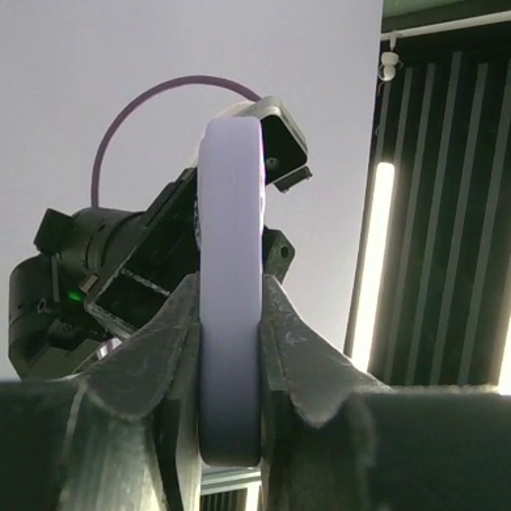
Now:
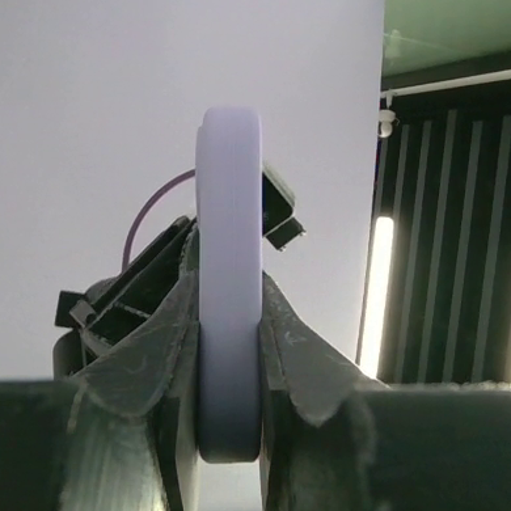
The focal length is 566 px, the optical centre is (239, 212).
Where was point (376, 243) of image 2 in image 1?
[376, 188]
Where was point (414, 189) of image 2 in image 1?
[416, 134]
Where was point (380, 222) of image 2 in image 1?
[381, 167]
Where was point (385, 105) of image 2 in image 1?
[388, 47]
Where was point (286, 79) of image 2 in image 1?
[283, 17]
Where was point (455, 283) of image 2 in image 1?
[454, 229]
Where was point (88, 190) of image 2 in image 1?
[79, 133]
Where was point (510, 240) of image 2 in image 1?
out of view
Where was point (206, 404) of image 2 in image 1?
on the gripper
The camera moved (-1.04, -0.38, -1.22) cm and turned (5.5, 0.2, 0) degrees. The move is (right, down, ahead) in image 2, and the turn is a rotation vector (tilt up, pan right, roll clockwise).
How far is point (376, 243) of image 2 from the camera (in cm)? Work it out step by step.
In image 1: (376, 188)
Lens distortion: small
Without the rotation = (376, 188) rotated by (-5.5, -0.2, 0) degrees = (374, 242)
Shift in x = 374 - 376 = -2 px, too small to triangulate
Depth by eye ≈ 292.7 cm
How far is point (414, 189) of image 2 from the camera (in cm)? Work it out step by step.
In image 1: (416, 134)
Lens distortion: small
Without the rotation = (416, 134) rotated by (-5.5, -0.2, 0) degrees = (412, 189)
Shift in x = 412 - 414 = -2 px, too small to triangulate
Depth by eye ≈ 272.4 cm
